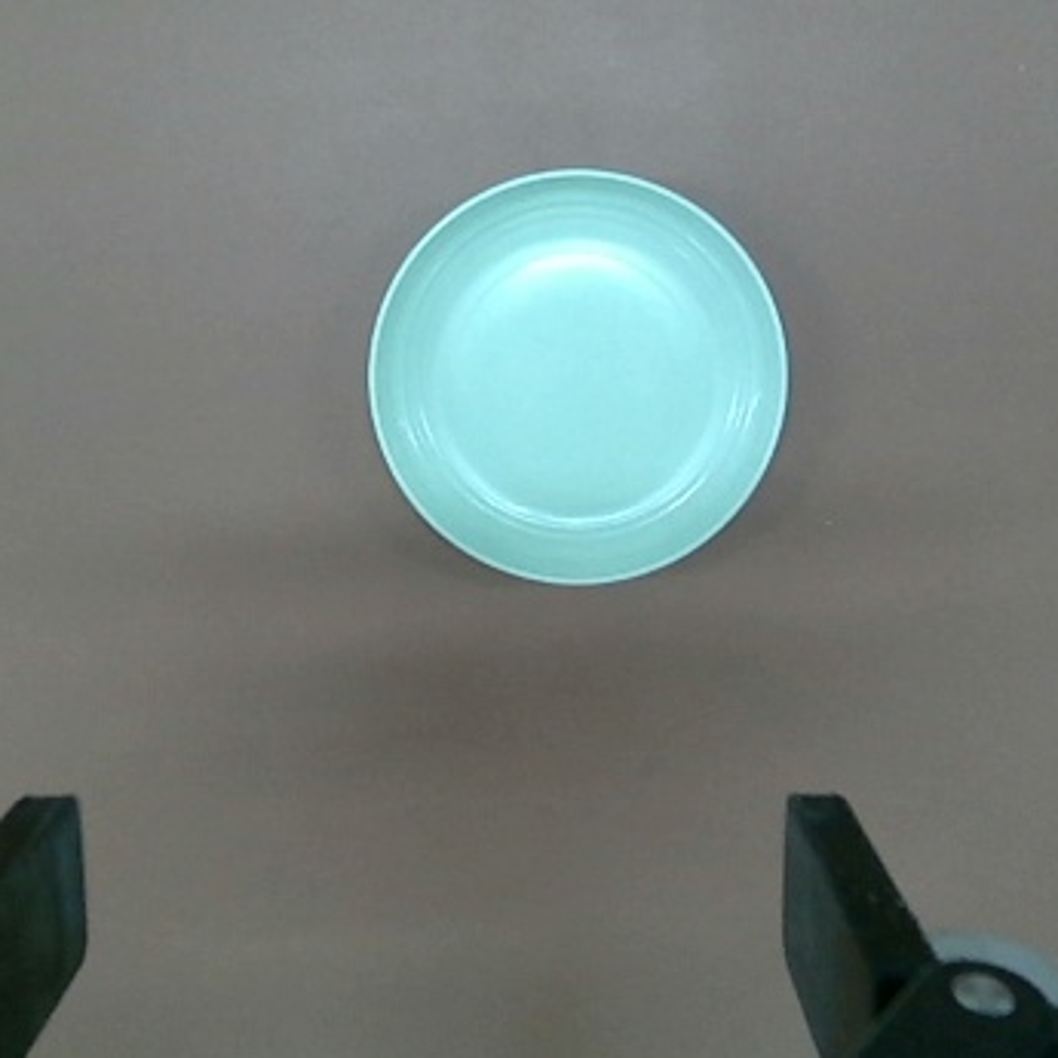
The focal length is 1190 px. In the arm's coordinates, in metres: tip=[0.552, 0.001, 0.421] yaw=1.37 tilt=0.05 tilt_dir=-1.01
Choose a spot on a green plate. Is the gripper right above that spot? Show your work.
Green plate: pixel (581, 360)
Spot straight below the gripper: (525, 393)
Offset right in the image ≈ 0.028 m
Offset up in the image ≈ 0.015 m
Image right, in the arm's axes = (cos(yaw), sin(yaw)) = (cos(1.37), sin(1.37)) = (0.199, 0.980)
Image up, in the arm's axes = (-sin(yaw), cos(yaw)) = (-0.980, 0.199)
Move = offset right × image right + offset up × image up = 0.028 × (0.199, 0.980) + 0.015 × (-0.980, 0.199) = (-0.009, 0.030) m
Goal = tip + move = (0.552, 0.001) + (-0.009, 0.030) = (0.543, 0.031) m
Length of the move = √((-0.009)² + 0.030²) = 0.031 m
Lined up (within 0.02 m)? 0.031 ≥ 0.02, so no
